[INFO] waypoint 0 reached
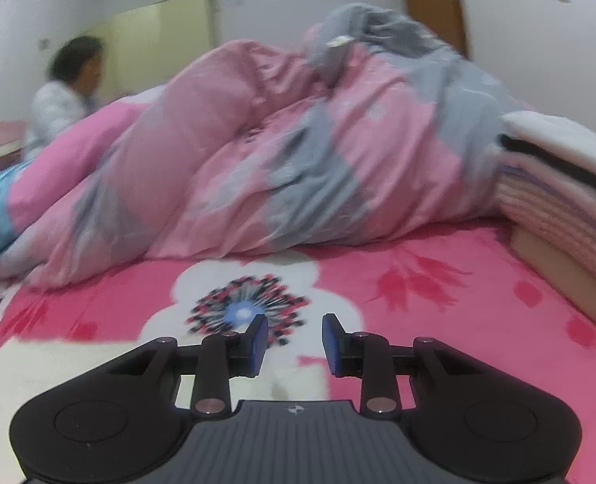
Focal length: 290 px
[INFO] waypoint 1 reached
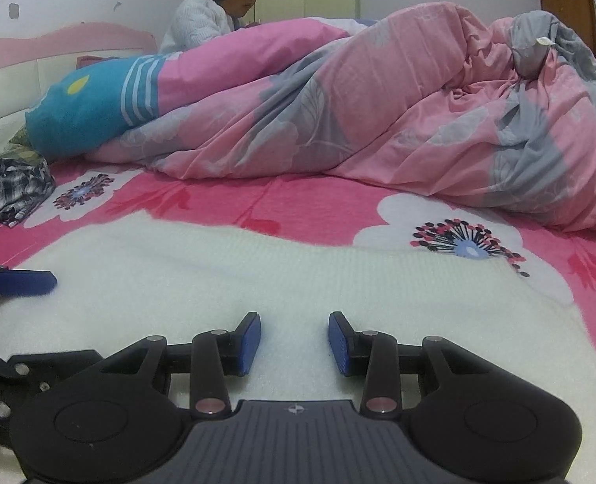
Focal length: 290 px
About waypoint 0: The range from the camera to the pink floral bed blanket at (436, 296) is 11.7 in.
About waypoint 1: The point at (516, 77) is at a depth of 14.7 in.
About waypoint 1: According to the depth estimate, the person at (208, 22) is 28.6 in from the camera.
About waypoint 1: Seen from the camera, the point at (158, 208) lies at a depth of 14.0 in.
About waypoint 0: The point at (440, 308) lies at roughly 11.0 in from the camera.
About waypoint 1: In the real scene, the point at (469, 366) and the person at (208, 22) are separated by 41.5 in, point to point.
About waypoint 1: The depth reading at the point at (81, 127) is 17.3 in.
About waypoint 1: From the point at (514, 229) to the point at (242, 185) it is 14.9 in.
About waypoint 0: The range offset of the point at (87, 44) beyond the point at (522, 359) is 18.2 in.
